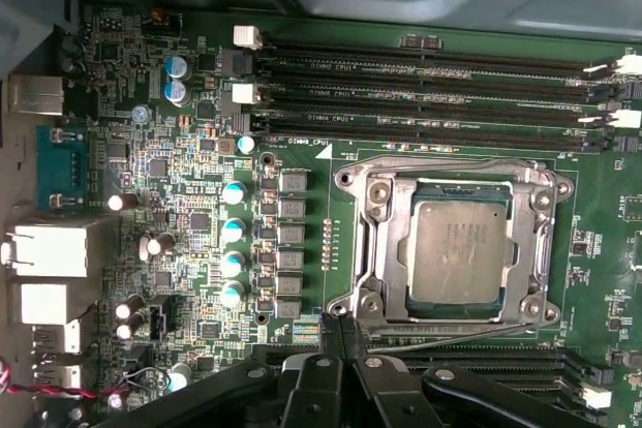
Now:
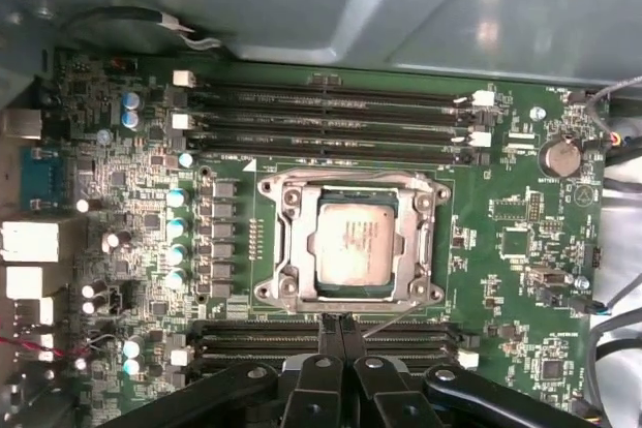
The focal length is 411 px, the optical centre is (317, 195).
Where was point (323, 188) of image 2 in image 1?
[418, 181]
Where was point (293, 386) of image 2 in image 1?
on the gripper
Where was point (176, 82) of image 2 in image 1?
[237, 41]
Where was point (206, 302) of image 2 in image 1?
[267, 322]
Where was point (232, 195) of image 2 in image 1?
[303, 190]
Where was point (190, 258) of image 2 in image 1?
[248, 269]
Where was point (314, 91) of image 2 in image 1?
[409, 56]
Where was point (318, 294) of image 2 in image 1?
[409, 314]
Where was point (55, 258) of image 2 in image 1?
[82, 273]
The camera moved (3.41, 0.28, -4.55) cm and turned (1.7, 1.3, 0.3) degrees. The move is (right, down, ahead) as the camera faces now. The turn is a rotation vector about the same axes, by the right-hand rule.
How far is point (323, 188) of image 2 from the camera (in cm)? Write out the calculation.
Match in image 1: (418, 181)
Lens distortion: small
Without the rotation = (418, 181) rotated by (-1.7, -1.3, -0.3) degrees = (408, 193)
Shift in x = 408 − 323 = 85 px
Pixels from centre = 408 − 317 = 91 px
Depth = (focal length × move right − pixels from centre × move ahead) / shift = (411 × 3.41 − 91 × (-4.55)) / 85 = (1401.51 − (-414.05)) / 85 = 1815.56 / 85 = 21.4 cm
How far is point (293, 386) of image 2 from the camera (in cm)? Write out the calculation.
Match in image 1: it moves with the camera, so can't triangulate
Estimated depth ≈ 10.4 cm
